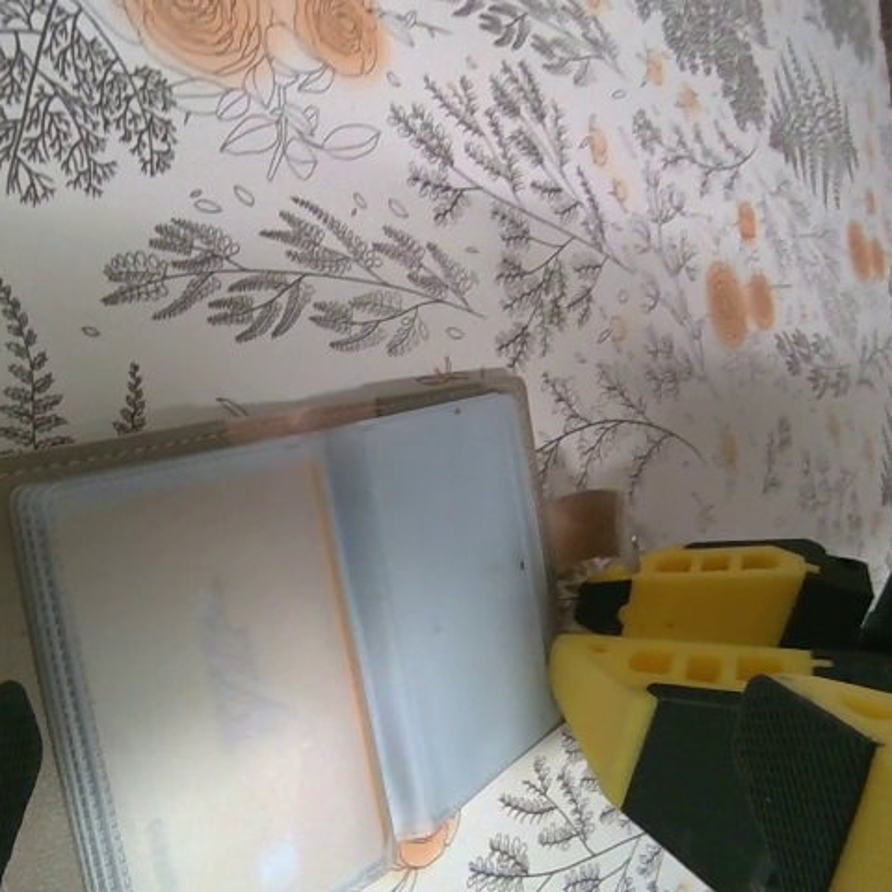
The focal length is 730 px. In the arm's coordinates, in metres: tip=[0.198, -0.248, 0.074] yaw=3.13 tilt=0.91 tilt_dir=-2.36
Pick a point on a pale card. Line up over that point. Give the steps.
Pale card: at (207, 634)
Where the gripper would land: (187, 667)
Gap right in the picture ≈ 0.004 m
Gap up in the picture ≈ 0.006 m
Picture right, in the arm's axes = (cos(yaw), sin(yaw)) = (cos(3.13), sin(3.13)) = (-1.000, 0.012)
Picture up, in the arm's axes = (-sin(yaw), cos(yaw)) = (-0.012, -1.000)
Move = gap right × picture right + gap up × picture up = 0.004 × (-1.000, 0.012) + 0.006 × (-0.012, -1.000) = (-0.004, -0.006) m
Goal = tip + move = (0.198, -0.248) + (-0.004, -0.006) = (0.194, -0.254) m
Length of the move = √((-0.004)² + (-0.006)²) = 0.007 m
Lined up to begin with (within 0.02 m)? 0.007 < 0.02, so yes
